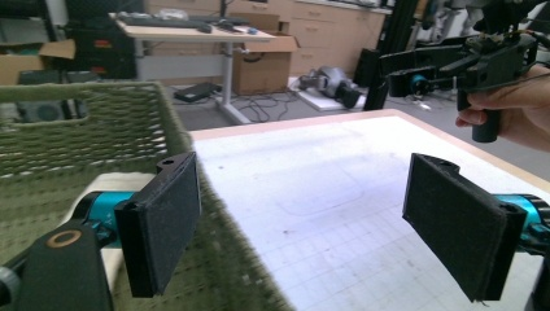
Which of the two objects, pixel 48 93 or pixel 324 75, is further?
pixel 324 75

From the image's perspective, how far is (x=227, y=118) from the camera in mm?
2107

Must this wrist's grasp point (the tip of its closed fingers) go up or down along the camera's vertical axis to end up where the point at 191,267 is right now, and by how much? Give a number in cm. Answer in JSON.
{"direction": "down", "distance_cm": 10.2}

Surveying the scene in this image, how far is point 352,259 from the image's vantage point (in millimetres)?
314

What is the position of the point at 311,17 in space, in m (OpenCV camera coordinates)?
(0.379, -1.430, 2.899)

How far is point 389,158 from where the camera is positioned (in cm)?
52.9

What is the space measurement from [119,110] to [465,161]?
620 mm

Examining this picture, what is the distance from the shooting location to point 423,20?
12.040 ft

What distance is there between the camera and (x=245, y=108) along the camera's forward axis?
92.51 inches

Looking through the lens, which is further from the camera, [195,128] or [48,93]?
[195,128]

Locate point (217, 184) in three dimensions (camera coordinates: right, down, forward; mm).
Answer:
(-82, 41, 399)

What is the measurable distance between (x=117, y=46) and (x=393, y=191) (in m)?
2.67

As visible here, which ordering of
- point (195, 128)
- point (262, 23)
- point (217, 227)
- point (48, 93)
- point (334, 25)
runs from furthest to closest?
point (334, 25), point (262, 23), point (195, 128), point (48, 93), point (217, 227)

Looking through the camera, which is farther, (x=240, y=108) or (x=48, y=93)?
(x=240, y=108)

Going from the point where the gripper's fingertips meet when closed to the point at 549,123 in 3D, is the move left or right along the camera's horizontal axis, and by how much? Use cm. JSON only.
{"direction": "right", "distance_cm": 23.6}

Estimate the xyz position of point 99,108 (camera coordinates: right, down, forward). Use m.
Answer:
(-0.221, -0.060, 0.351)

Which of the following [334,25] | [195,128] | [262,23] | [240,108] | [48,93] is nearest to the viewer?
[48,93]

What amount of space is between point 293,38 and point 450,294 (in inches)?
97.99

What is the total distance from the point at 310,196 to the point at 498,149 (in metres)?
2.62

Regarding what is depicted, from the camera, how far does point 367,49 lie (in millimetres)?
3112

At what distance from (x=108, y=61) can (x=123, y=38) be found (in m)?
0.25

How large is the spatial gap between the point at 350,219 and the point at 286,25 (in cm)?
281.7

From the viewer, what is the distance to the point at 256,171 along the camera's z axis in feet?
1.44

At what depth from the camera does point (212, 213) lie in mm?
212

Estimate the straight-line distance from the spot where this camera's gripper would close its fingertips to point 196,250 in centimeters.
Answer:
21.8

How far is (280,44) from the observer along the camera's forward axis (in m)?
2.44

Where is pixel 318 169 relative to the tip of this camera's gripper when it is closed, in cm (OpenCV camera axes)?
(6.2, 1.5, 35.4)
